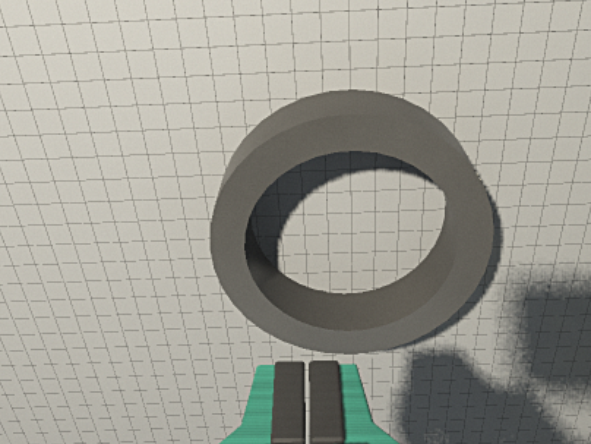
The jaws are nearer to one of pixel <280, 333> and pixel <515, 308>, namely pixel <280, 333>.
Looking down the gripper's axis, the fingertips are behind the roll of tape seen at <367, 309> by 10 centimetres.
